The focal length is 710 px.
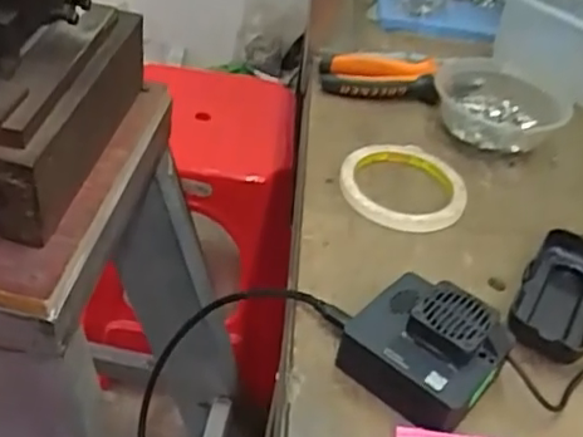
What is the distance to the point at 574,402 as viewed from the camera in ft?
1.383

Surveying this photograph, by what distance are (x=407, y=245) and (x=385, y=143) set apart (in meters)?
0.117

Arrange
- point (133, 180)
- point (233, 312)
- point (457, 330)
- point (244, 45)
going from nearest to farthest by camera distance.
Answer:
point (457, 330) → point (133, 180) → point (233, 312) → point (244, 45)

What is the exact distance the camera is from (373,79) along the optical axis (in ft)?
2.097

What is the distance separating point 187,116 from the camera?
3.455ft

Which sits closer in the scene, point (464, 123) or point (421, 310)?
point (421, 310)

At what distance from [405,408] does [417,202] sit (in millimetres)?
184

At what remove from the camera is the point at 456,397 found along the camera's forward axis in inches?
14.98

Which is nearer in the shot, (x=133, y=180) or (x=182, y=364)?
(x=133, y=180)

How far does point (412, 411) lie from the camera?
0.390 metres

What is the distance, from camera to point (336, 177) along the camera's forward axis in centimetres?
55.6

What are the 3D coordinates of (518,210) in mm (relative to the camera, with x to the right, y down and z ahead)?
(176, -6, 557)

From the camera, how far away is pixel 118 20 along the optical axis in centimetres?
60.9

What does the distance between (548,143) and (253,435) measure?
687 mm

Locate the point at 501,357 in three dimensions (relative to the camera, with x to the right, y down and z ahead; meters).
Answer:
(0.119, 0.079, 0.406)

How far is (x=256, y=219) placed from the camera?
963mm

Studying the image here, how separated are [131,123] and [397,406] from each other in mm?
347

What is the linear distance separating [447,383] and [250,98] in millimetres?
699

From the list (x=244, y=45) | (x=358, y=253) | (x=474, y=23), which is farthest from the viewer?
(x=244, y=45)

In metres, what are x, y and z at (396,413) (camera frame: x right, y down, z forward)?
(0.058, 0.109, 0.396)

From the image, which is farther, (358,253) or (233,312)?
(233,312)

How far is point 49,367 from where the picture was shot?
0.527 meters

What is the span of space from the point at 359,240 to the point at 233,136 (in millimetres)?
581
